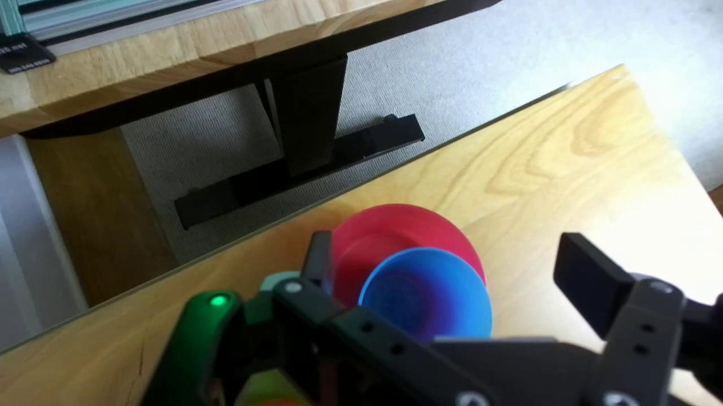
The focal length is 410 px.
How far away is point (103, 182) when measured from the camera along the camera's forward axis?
1060mm

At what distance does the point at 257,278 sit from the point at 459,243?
0.149 meters

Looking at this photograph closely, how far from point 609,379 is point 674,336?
0.027 meters

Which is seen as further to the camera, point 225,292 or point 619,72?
point 619,72

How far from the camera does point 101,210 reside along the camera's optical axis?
1.047 m

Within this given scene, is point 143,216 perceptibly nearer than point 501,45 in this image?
Yes

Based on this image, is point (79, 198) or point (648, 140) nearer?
point (648, 140)

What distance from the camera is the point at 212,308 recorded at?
0.103 meters

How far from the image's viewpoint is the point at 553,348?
0.093 m

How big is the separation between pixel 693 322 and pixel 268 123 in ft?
3.634

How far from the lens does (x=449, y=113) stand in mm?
1218

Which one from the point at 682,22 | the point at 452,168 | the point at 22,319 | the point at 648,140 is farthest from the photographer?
the point at 682,22

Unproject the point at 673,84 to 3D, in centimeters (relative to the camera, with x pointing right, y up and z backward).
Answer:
(97.9, 38.0, -131.5)

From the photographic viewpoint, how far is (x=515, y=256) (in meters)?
0.331

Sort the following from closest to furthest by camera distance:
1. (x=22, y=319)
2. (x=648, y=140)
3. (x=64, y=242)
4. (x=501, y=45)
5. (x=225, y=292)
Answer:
(x=225, y=292), (x=648, y=140), (x=22, y=319), (x=64, y=242), (x=501, y=45)

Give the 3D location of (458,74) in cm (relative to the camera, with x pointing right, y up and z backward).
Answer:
(28.3, 39.2, -124.3)

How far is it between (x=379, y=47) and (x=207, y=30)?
93.3cm

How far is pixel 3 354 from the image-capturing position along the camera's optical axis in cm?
27.7

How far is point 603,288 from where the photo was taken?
0.128 metres

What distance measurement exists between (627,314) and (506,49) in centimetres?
133.4

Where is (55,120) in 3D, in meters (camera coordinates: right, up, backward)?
(-0.273, 0.074, -0.366)

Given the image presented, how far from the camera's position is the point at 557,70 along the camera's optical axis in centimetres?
127.8

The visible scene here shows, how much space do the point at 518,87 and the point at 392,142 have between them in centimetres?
48.8
